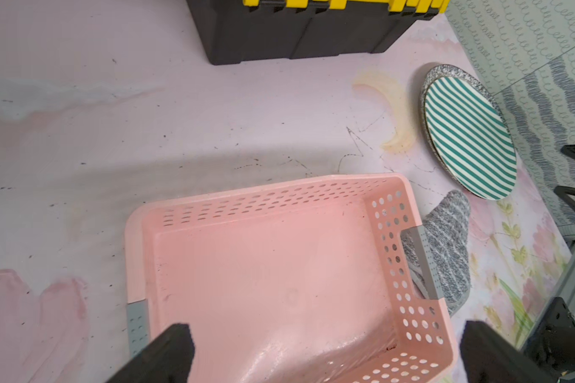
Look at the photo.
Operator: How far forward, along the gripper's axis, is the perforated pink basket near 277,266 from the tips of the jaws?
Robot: It's 18.5 cm.
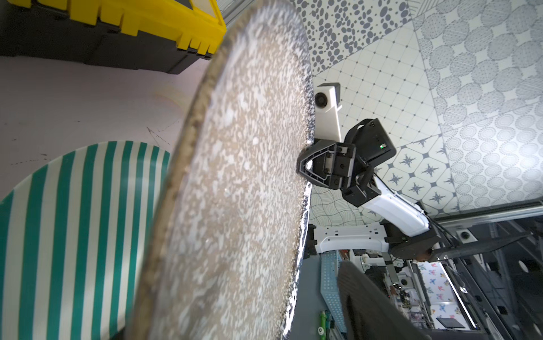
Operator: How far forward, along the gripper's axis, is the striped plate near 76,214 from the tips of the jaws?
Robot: It's 9.9 cm.
